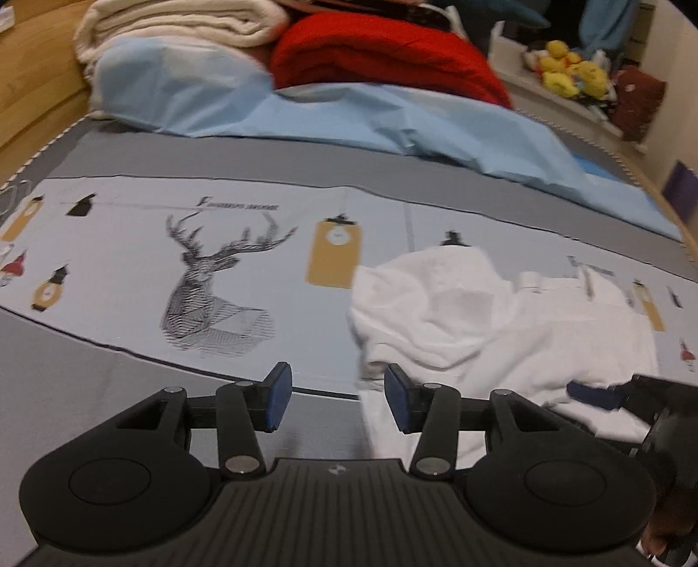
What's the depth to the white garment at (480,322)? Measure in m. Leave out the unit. 0.358
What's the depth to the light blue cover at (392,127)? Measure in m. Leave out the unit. 0.590
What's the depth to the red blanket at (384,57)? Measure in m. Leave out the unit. 0.536
